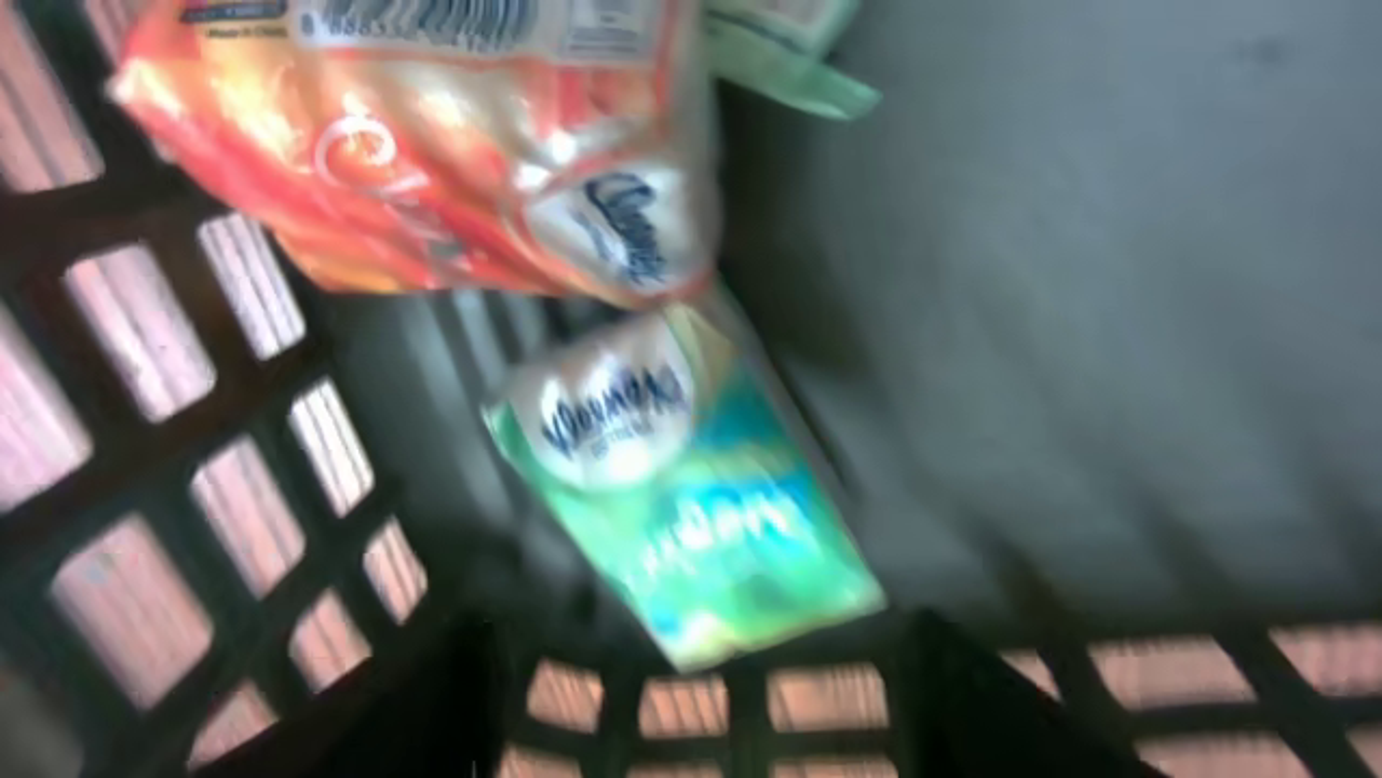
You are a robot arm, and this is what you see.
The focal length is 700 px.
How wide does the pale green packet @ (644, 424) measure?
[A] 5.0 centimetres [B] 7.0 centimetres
[A]
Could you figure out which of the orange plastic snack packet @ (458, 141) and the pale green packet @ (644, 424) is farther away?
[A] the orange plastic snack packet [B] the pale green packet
[B]
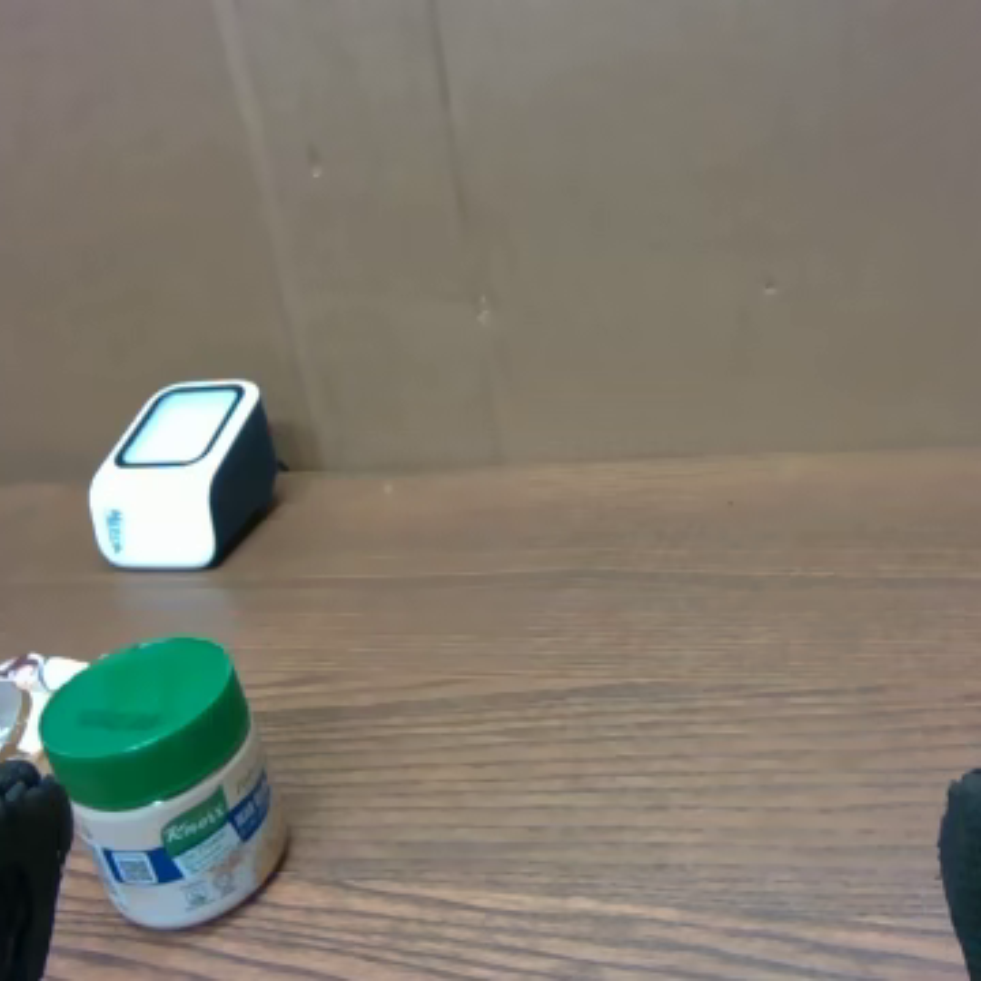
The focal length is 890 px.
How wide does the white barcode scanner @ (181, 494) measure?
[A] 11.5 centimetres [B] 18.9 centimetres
[A]
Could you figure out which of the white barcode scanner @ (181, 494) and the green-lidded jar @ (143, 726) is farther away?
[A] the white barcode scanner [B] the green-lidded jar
[A]
